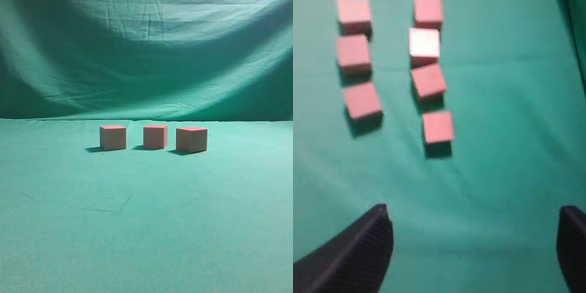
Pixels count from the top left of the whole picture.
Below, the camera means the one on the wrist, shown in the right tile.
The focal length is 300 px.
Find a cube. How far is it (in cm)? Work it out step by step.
Position in the image: (363, 100)
Endpoints: (345, 106), (378, 96)
Size in the image = sqrt((378 - 345)^2 + (106 - 96)^2) = 34 px
Physical size: about 3.3 cm
Depth = focal length * physical size / size in the image = 300 * 3.3 / 34 = 29.1 cm
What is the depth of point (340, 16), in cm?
31.5
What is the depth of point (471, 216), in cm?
33.7
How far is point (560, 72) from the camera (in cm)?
38.7
